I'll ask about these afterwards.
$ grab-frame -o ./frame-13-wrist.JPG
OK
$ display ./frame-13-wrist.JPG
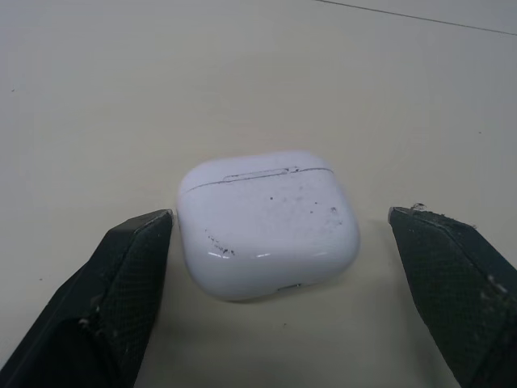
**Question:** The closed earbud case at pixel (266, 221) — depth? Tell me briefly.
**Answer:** 3.4 in, roughly.

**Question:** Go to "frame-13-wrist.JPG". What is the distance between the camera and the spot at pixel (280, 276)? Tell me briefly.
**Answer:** Roughly 3.3 in.

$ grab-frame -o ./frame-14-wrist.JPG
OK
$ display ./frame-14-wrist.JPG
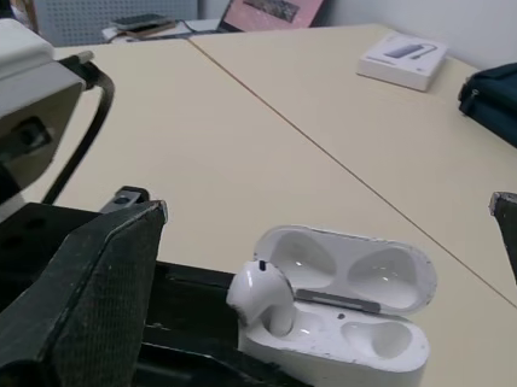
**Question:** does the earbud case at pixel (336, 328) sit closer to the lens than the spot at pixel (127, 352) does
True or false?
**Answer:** False.

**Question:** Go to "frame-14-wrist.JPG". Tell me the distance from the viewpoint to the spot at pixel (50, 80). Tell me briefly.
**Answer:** Roughly 5.1 in from the viewpoint.

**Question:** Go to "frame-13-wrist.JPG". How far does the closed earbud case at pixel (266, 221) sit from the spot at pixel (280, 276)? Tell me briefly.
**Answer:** Around 0.6 in, point to point.

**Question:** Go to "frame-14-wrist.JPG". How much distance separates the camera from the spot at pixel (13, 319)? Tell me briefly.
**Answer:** Close to 2.6 in.

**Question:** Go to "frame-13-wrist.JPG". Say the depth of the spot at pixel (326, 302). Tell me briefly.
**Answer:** I'd say 3.6 in.

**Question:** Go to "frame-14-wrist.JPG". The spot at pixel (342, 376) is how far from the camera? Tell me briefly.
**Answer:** Looks like 4.6 in.

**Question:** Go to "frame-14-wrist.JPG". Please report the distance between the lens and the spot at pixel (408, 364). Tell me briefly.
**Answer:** That's 4.6 in.

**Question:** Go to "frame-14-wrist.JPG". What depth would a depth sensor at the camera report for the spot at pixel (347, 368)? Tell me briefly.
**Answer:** Roughly 4.5 in from the viewpoint.

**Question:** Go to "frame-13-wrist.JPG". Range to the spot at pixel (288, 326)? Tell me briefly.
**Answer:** About 3.4 in.

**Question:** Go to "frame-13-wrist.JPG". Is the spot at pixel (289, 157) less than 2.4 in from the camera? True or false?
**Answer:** False.

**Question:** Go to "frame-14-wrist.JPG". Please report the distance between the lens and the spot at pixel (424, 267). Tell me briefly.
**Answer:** Estimated at 4.9 in.

